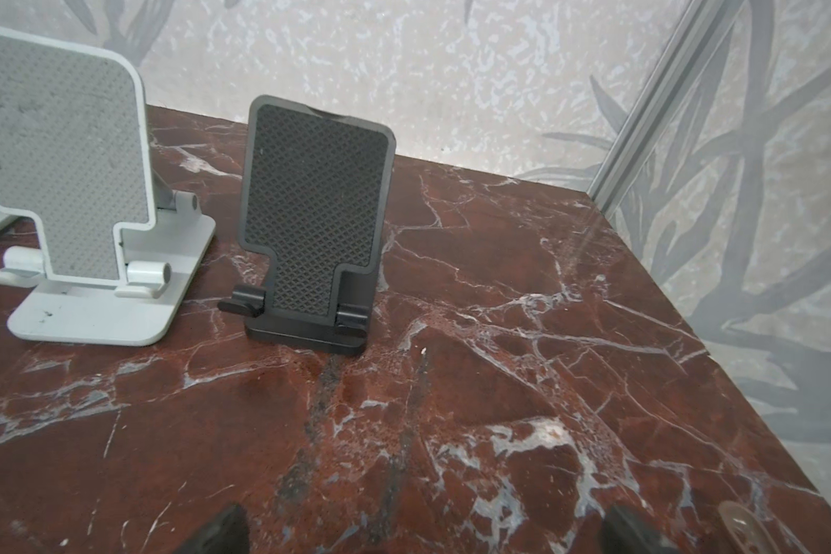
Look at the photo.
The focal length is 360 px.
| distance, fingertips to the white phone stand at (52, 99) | 8.4 inches. |
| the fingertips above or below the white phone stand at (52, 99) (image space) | Below. |
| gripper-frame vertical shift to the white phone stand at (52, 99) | 3.9 inches up. |
